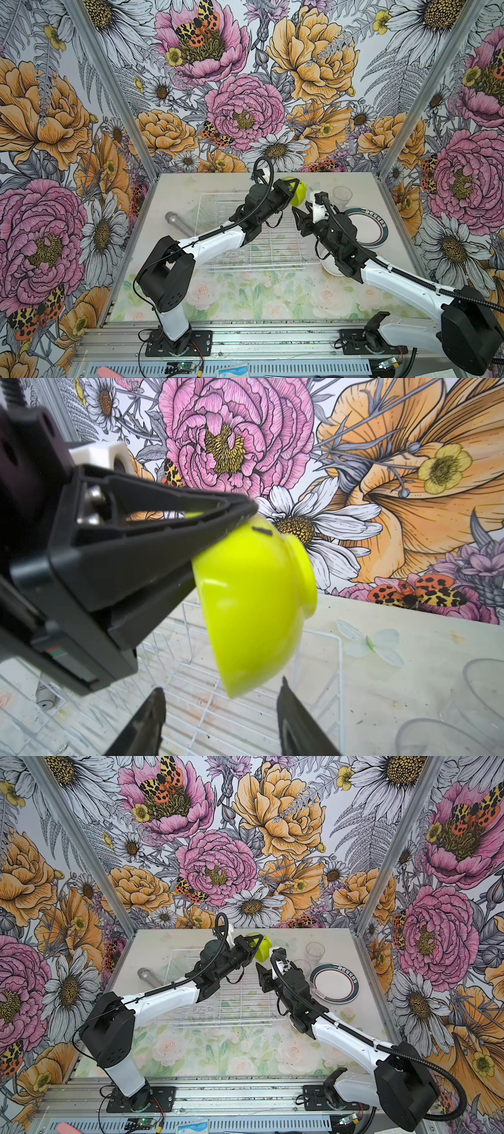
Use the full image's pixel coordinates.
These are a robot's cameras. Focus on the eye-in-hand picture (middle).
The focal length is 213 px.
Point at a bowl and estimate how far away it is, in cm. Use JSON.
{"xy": [251, 612], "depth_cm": 8.3}
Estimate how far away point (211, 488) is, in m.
0.526
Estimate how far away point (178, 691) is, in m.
0.361
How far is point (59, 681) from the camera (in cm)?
8.0
